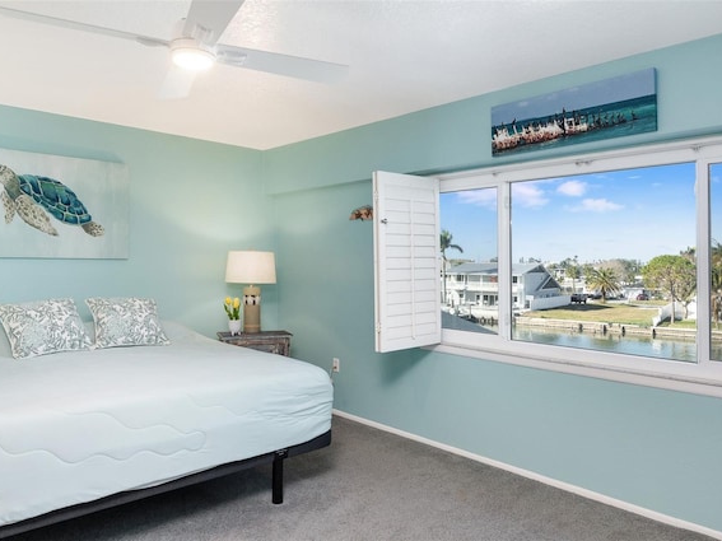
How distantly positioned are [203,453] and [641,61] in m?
2.86

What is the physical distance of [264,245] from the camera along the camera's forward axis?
4.99 metres

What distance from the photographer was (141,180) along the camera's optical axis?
4.16m

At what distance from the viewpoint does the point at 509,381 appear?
130 inches

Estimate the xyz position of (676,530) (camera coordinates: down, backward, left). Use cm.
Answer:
(125, -257, -151)

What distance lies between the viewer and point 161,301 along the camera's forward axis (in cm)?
428

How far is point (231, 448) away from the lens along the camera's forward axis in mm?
2541

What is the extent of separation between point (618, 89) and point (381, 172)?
1.36m

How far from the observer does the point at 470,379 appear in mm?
3512

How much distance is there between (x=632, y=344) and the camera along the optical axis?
2.94 meters

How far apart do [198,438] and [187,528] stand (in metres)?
0.47

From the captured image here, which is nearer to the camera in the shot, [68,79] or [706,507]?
[706,507]

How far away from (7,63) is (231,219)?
2.19 meters

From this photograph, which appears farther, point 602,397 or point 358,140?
point 358,140

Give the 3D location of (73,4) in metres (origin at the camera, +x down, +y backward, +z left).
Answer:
(-1.08, -2.13, 1.17)

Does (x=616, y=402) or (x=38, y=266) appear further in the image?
(x=38, y=266)

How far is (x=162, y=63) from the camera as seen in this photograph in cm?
276

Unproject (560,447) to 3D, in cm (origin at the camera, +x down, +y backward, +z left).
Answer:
(101, -305, -114)

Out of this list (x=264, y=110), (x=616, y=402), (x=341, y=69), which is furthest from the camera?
(x=264, y=110)

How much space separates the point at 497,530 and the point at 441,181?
2.26 meters

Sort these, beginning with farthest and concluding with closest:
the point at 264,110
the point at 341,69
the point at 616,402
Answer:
1. the point at 264,110
2. the point at 616,402
3. the point at 341,69

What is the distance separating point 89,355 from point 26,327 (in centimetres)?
42

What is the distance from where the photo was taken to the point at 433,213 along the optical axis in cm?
371
